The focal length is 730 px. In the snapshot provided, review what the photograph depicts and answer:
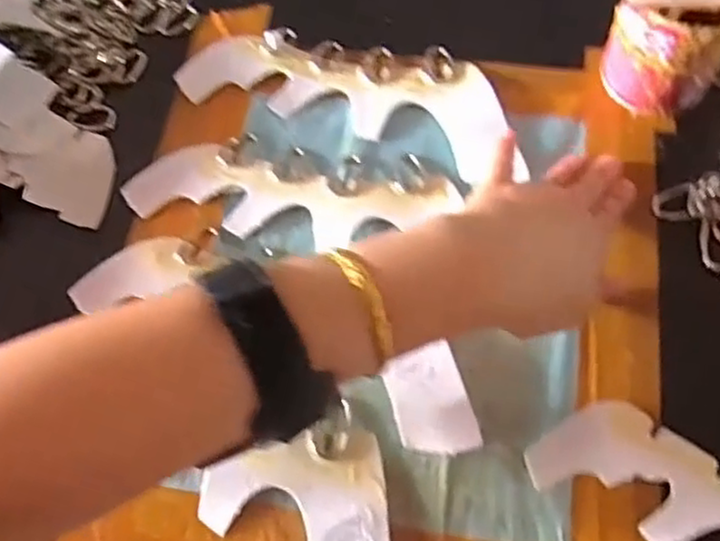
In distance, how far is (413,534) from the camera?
339 mm

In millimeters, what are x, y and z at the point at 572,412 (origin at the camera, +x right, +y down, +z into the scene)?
(107, 71, 365)

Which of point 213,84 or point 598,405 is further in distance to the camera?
point 213,84

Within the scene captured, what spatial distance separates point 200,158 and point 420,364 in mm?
188

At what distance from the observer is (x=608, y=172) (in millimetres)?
423

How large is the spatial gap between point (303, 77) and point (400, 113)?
0.224ft

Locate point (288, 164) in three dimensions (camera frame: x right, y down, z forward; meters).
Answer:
(-0.043, -0.064, 0.438)

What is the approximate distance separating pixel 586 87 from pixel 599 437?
0.222m

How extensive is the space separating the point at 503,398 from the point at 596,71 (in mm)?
227

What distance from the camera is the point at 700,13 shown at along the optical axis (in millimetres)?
394

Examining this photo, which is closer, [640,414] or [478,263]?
[478,263]

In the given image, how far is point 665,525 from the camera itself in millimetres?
339

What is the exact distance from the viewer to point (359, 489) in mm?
345

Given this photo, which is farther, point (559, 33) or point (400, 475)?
point (559, 33)

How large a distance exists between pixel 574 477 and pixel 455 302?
12.6cm

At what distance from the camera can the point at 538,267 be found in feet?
1.009

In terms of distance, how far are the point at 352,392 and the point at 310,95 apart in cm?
19.6

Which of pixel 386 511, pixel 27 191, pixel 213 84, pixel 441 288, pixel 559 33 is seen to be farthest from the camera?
pixel 559 33

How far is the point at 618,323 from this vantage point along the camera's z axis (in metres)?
0.385

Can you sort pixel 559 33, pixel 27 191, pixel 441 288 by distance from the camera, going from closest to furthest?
pixel 441 288
pixel 27 191
pixel 559 33

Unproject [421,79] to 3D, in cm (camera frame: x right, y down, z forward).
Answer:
(3.9, -12.2, 46.4)

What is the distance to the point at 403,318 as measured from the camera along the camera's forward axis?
0.911 feet

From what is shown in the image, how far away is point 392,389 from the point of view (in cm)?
36.2
